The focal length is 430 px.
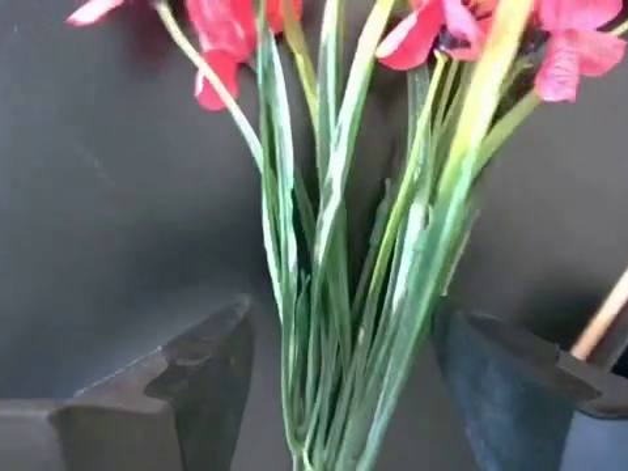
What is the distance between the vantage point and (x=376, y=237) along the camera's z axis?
0.12m

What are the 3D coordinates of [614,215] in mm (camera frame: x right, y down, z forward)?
(95, -6, 134)

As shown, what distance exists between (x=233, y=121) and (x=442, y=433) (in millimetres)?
122

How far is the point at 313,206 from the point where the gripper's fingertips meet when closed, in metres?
0.03

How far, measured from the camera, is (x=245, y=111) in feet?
0.39

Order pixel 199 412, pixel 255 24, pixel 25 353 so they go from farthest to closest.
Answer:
pixel 25 353 > pixel 255 24 > pixel 199 412

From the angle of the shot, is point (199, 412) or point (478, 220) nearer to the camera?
point (199, 412)

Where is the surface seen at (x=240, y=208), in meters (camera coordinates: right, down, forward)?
(-0.022, -0.008, 0.128)

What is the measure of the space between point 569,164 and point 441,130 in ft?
0.17

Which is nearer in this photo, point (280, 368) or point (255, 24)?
point (255, 24)

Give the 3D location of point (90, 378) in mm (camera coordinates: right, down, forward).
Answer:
(-71, 46, 133)

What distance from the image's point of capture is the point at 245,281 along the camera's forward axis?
0.432 ft

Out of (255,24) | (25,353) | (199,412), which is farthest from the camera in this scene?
(25,353)

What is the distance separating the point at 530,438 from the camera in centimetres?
6.7

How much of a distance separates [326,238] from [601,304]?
95 mm

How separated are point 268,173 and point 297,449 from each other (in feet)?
0.27

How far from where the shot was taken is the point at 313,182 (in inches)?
4.85

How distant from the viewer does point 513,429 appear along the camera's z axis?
72mm

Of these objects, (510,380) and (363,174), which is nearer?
(510,380)

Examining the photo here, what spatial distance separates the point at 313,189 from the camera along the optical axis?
0.12 m

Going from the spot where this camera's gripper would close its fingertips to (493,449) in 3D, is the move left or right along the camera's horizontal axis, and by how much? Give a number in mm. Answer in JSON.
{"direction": "right", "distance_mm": 25}

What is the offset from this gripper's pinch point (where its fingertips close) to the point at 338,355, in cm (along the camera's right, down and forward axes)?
(-0.1, 1.5, 1.3)

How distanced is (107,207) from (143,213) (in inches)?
0.42

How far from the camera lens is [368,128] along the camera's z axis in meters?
0.12

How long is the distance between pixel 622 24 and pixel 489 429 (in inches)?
4.76

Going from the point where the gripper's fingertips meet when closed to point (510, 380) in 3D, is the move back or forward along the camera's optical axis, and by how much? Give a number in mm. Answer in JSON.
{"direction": "back", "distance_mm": 37}

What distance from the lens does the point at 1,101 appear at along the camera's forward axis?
0.391 feet
